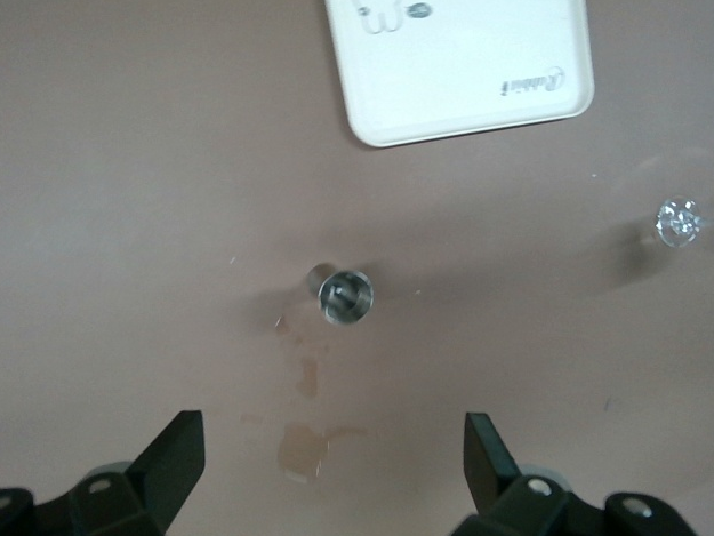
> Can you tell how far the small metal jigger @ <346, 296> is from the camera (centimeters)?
~38.9 centimeters
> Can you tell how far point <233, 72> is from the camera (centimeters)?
~45.5 centimeters
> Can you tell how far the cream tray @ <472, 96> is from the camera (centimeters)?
~51.1 centimeters
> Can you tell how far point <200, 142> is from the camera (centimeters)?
~45.3 centimeters
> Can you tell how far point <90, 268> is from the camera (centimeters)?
~44.0 centimeters
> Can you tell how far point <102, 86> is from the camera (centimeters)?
~43.0 centimeters
